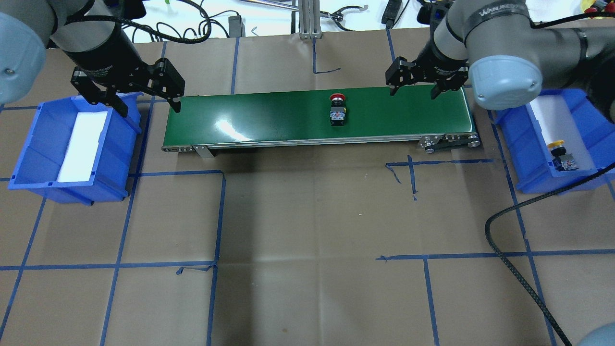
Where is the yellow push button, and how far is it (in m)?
(563, 162), 0.796 m
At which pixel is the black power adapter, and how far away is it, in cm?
(236, 25), 120.9 cm
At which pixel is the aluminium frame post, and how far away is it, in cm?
(309, 10), 97.4 cm
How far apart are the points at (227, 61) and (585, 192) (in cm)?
104.0
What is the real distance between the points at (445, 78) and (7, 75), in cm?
59.0
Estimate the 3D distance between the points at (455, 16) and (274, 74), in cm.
63.3
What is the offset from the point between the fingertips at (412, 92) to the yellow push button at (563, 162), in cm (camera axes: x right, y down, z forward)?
38.2, 14.6, 7.7
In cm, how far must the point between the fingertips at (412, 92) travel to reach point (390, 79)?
9.3
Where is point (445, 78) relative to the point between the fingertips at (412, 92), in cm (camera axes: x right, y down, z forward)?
2.1, 0.3, -12.4
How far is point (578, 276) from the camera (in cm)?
74.5
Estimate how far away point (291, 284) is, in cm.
76.9
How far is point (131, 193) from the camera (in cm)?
87.8
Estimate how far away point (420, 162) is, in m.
0.871
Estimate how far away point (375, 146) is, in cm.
90.2
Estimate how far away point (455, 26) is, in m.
0.491
